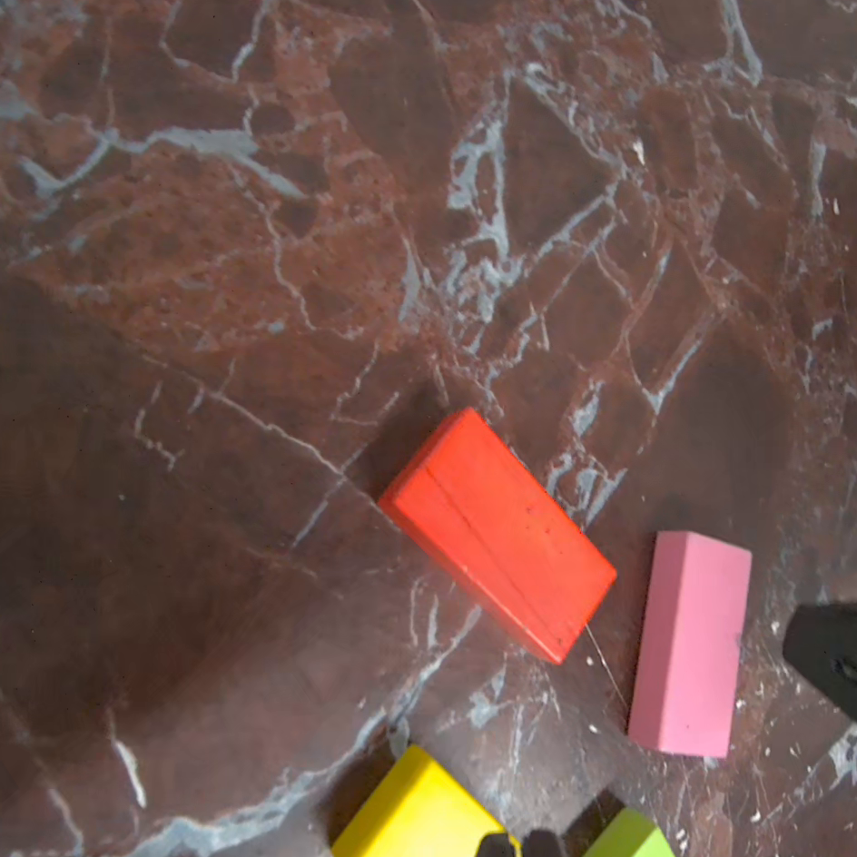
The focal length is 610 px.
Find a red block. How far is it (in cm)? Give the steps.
Position in the image: (467, 499)
Opposite edges: (418, 451), (590, 615)
Apparent size = sqrt((590 - 418)^2 + (615 - 451)^2) = 238 px
Physical size ≈ 6.1 cm
Depth = focal length * physical size / apparent size = 610 * 6.1 / 238 = 15.6 cm
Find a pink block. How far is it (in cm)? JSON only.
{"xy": [697, 597], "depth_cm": 18.3}
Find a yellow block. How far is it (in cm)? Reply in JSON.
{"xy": [407, 843], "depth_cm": 13.7}
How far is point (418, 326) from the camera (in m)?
0.157
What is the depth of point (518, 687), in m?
0.168
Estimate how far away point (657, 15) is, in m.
0.201
